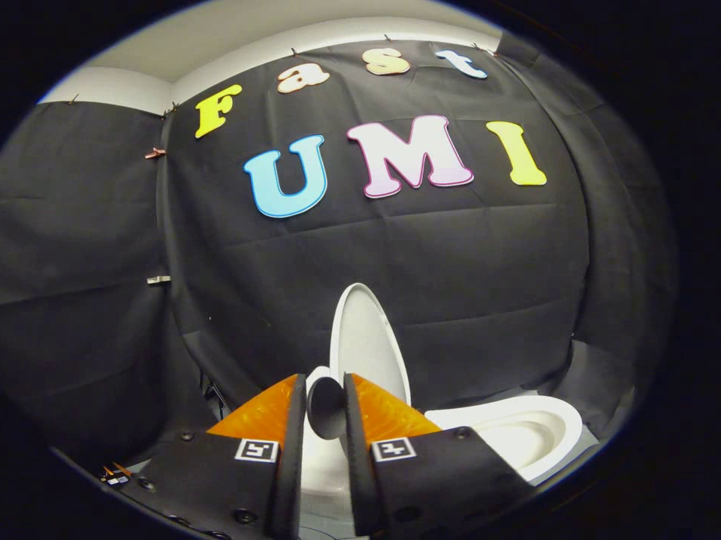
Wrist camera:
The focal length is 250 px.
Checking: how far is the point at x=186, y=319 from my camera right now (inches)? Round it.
32 in

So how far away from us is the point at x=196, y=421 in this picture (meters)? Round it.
0.73 m

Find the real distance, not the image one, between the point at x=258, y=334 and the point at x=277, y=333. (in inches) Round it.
3 in

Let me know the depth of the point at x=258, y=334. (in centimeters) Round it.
80 cm

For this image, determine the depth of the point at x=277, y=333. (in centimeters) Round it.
79 cm

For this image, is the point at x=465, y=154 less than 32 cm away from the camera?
No

